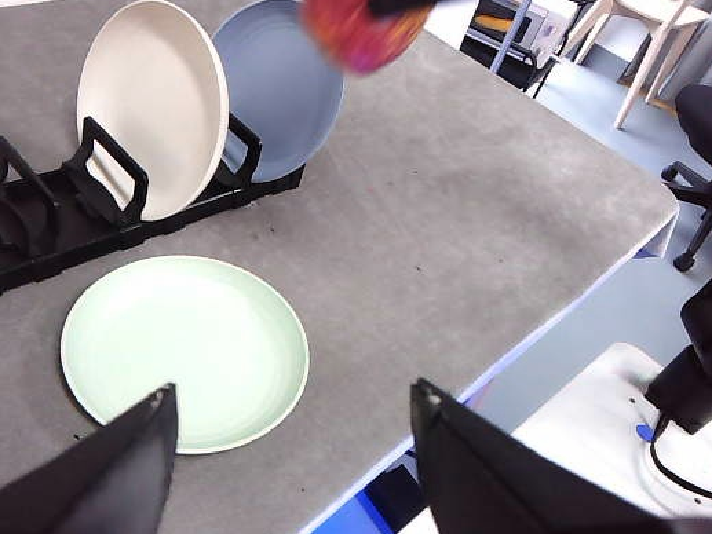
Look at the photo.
How far left or right of the fingertips is the green plate near column 185, row 350? Answer in inches. Number only. Positive means right.
-3.7
Advance the TCP 30 in along its approach direction: would it remain short of the green plate near column 185, row 350? Reply YES or NO.
NO
is the apple near column 361, row 7 left of the jaws
Reply YES or NO.
NO
How much reach is still needed along the approach axis to get level with the apple near column 361, row 7? Answer in inches. Number only.
8.1
